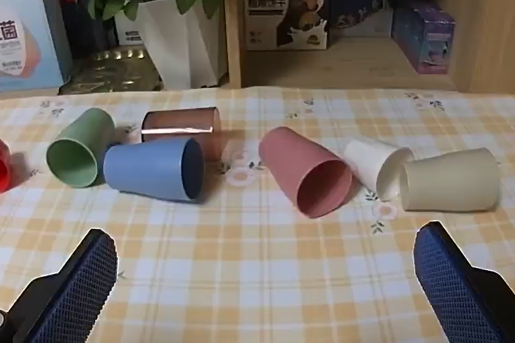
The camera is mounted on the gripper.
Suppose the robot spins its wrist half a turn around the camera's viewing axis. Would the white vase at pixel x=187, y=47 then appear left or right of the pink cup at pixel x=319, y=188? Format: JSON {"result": "right"}
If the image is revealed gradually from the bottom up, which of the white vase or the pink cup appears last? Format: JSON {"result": "the white vase"}
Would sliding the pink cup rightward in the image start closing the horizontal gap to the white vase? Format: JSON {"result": "no"}
